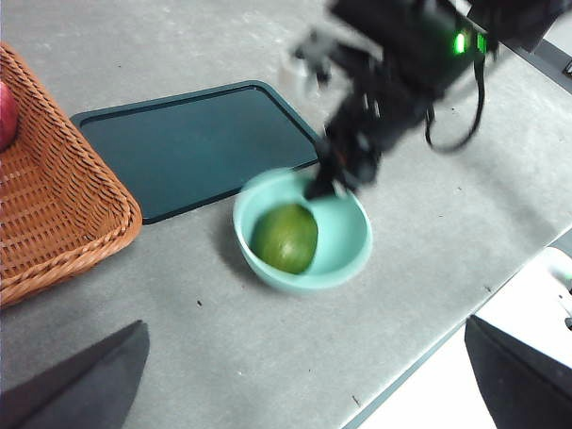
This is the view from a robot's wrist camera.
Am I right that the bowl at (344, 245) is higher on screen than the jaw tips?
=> yes
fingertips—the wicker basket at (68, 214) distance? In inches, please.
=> approx. 13.7 inches
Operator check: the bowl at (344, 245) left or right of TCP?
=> right
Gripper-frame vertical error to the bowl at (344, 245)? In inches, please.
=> 3.8 inches down
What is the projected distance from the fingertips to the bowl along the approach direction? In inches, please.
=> approx. 11.4 inches
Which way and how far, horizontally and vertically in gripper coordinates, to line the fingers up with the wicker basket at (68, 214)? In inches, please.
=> 8.6 inches left, 2.2 inches down
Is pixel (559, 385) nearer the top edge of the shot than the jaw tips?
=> no
